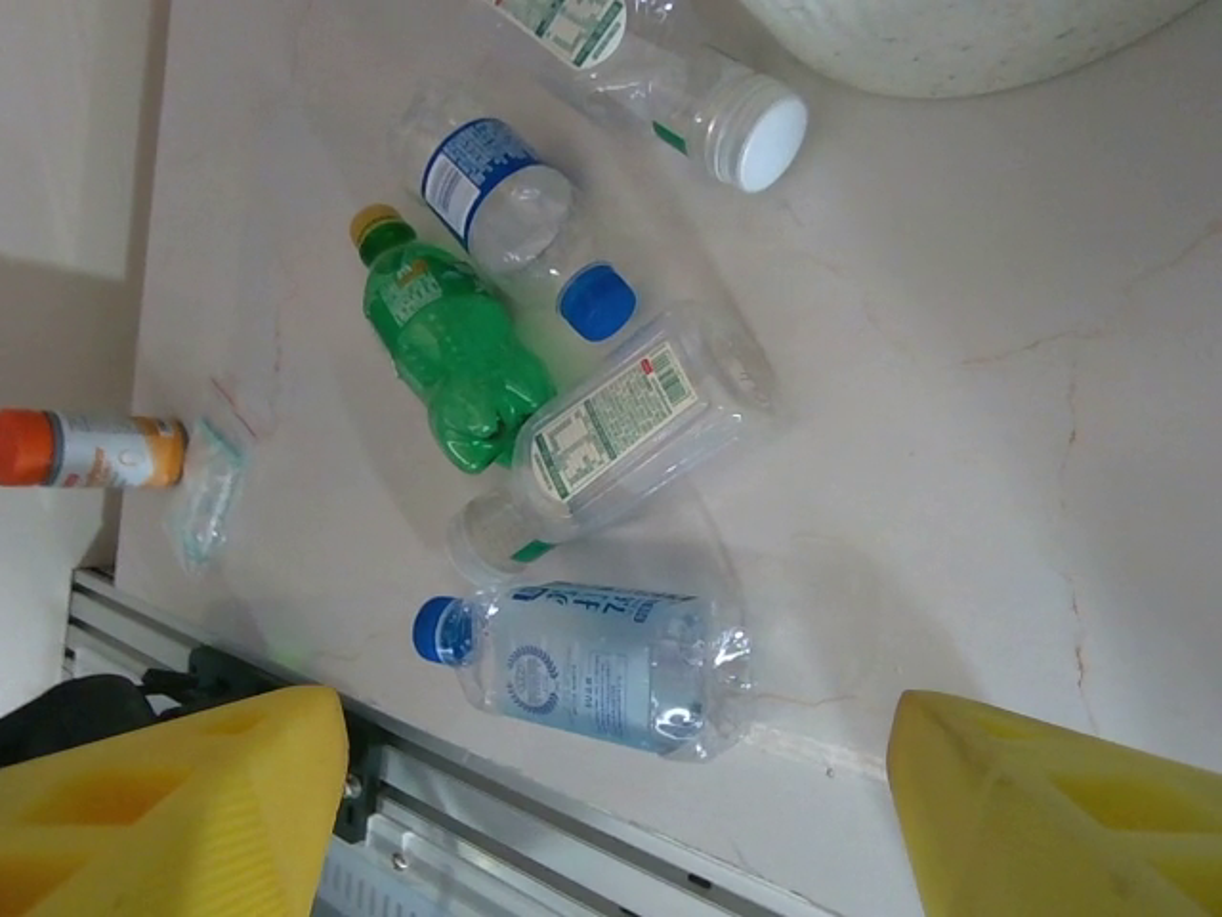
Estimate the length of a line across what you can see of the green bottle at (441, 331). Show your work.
Real size ≈ 5.7 cm
Edges: (394, 361), (496, 298)
Size in the image = sqrt((496 - 394)^2 + (361 - 298)^2) = 120 px
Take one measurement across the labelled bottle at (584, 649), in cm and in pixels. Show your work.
Real size ≈ 5.9 cm
Edges: (564, 731), (601, 587)
Size in the image = sqrt((601 - 564)^2 + (731 - 587)^2) = 149 px
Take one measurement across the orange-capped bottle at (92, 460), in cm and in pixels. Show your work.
Real size ≈ 4.9 cm
Edges: (91, 486), (94, 415)
Size in the image = sqrt((94 - 91)^2 + (486 - 415)^2) = 71 px
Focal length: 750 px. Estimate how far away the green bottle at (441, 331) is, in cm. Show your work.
Distance = focal length * real size / size in the image = 750 * 5.7 / 120 = 35.6 cm
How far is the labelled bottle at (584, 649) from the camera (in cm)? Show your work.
Distance = focal length * real size / size in the image = 750 * 5.9 / 149 = 29.7 cm
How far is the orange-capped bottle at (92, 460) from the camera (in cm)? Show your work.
Distance = focal length * real size / size in the image = 750 * 4.9 / 71 = 51.8 cm
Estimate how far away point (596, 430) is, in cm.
28.7
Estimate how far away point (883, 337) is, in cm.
28.8
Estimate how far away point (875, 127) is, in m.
0.292
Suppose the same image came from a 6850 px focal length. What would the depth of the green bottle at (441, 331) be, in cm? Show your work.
Distance = focal length * real size / size in the image = 6850 * 5.7 / 120 = 325.4 cm
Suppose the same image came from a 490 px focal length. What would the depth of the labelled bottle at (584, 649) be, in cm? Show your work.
Distance = focal length * real size / size in the image = 490 * 5.9 / 149 = 19.4 cm
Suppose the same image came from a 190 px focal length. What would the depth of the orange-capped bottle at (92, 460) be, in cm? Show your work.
Distance = focal length * real size / size in the image = 190 * 4.9 / 71 = 13.1 cm
